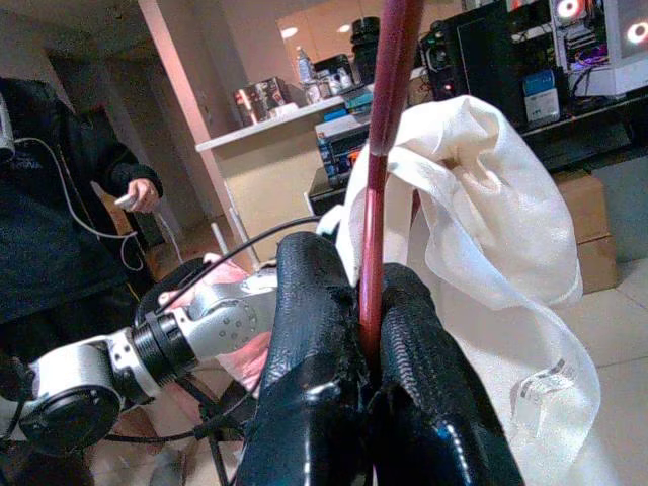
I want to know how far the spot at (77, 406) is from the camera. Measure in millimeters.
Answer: 310 mm
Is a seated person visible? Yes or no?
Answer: no
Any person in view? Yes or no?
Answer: yes
